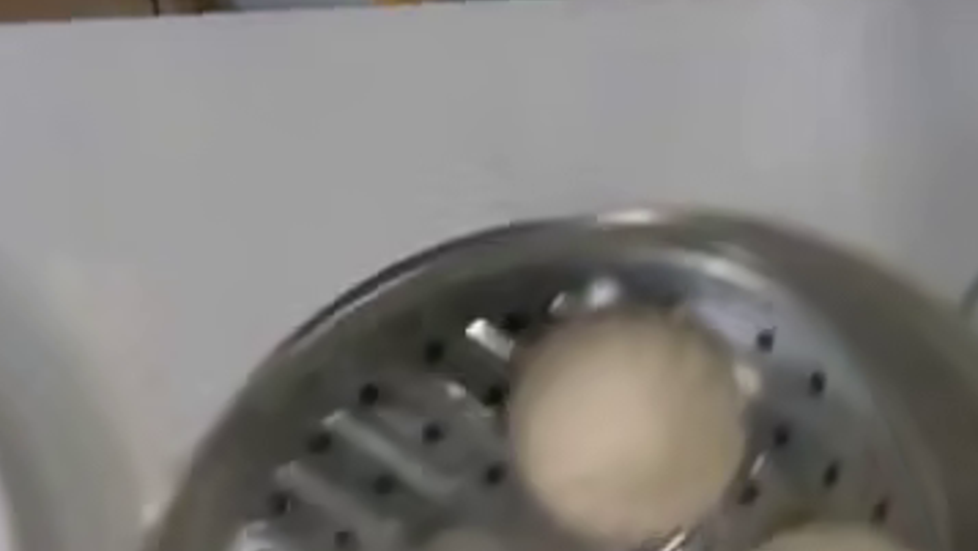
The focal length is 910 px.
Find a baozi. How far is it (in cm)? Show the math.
Position in the image: (623, 423)
Edge pixels: (628, 305), (628, 549)
Span in pixels = 549 - 305 = 244 px
True span ~ 7.6 cm
Depth = focal length * true span / span in pixels = 910 * 7.6 / 244 = 28.3 cm
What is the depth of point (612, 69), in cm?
43.2
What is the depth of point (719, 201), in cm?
45.1
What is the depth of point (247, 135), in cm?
41.5
